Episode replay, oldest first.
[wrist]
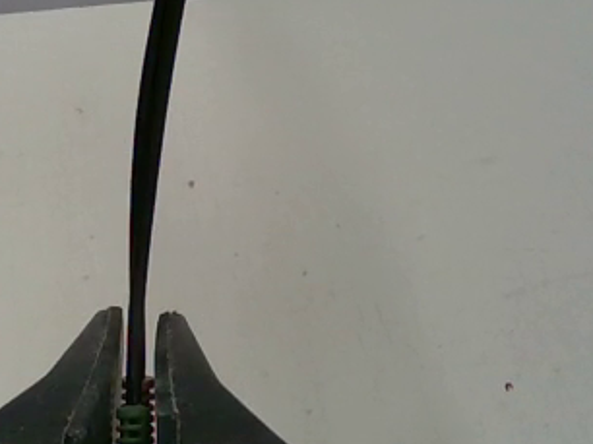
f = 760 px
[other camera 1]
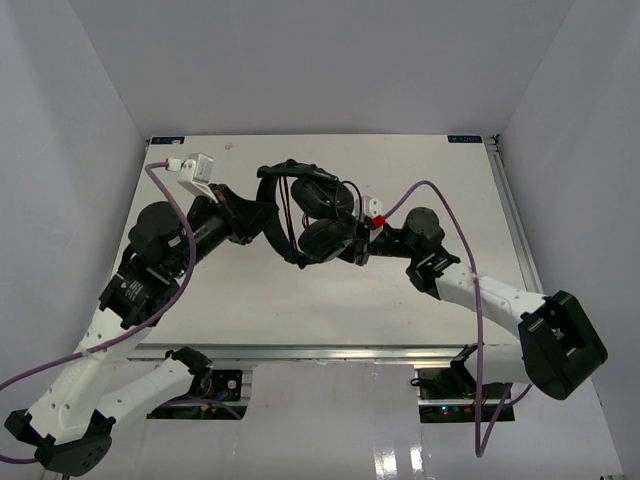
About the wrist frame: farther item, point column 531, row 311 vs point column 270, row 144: point column 270, row 144
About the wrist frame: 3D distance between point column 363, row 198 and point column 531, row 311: 12.6 centimeters
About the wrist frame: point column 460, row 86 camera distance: 61.5 centimeters
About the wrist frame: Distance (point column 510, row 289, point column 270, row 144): 19.0 centimeters
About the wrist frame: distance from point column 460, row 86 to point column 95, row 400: 55.2 centimeters
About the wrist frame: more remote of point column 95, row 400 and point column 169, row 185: point column 169, row 185
